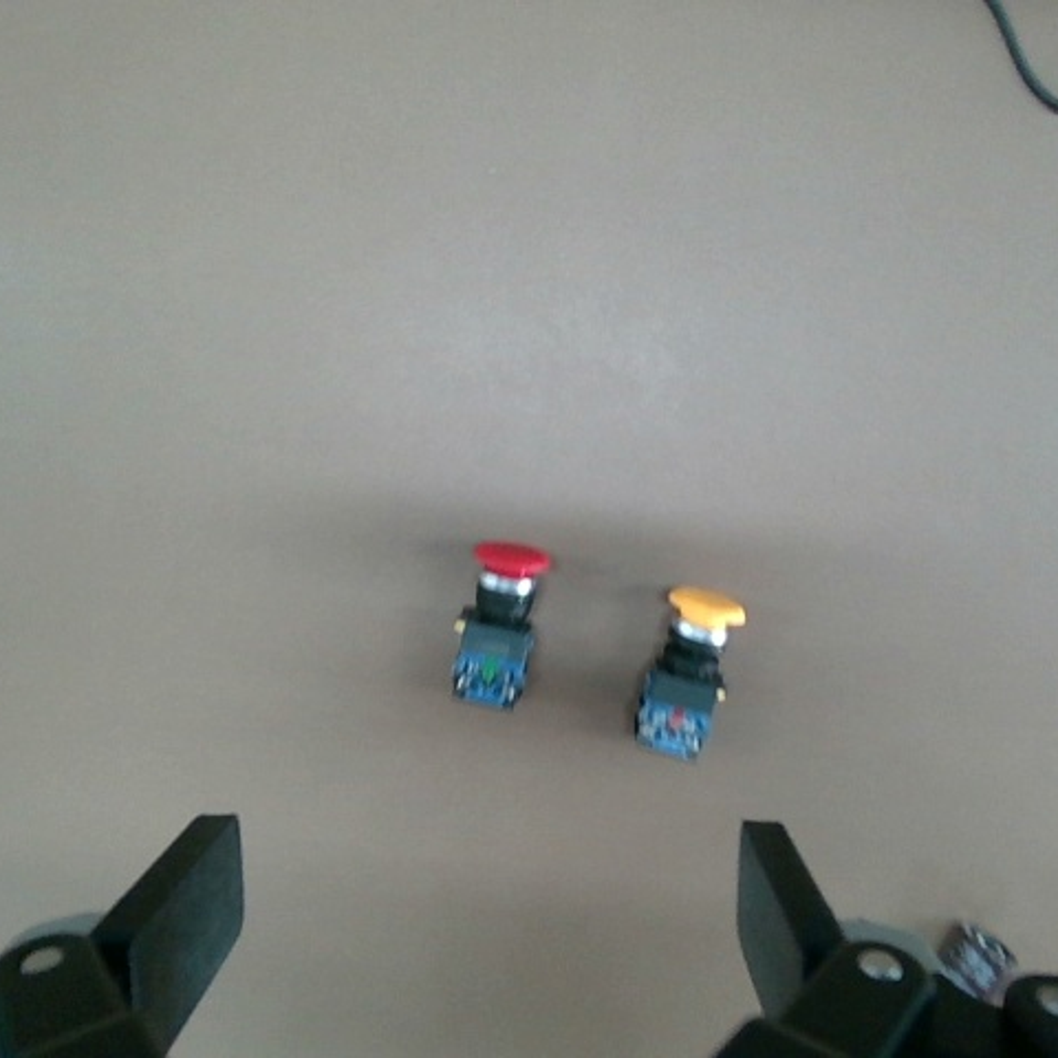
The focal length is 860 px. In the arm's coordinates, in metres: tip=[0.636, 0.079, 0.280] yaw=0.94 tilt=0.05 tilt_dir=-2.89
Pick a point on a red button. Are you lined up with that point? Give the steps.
Red button: at (508, 560)
Where the gripper would land: (550, 601)
Error right in the picture ≈ -0.019 m
Error up in the picture ≈ 0.024 m
Picture right, in the arm's axes = (cos(yaw), sin(yaw)) = (cos(0.94), sin(0.94)) = (0.590, 0.808)
Picture up, in the arm's axes = (-sin(yaw), cos(yaw)) = (-0.808, 0.590)
Move = error right × picture right + error up × picture up = -0.019 × (0.590, 0.808) + 0.024 × (-0.808, 0.590) = (-0.031, -0.001) m
Target = tip + move = (0.636, 0.079) + (-0.031, -0.001) = (0.605, 0.078) m
Length of the move = √((-0.031)² + (-0.001)²) = 0.031 m
Lined up (within 0.02 m)? 0.031 ≥ 0.02, so no
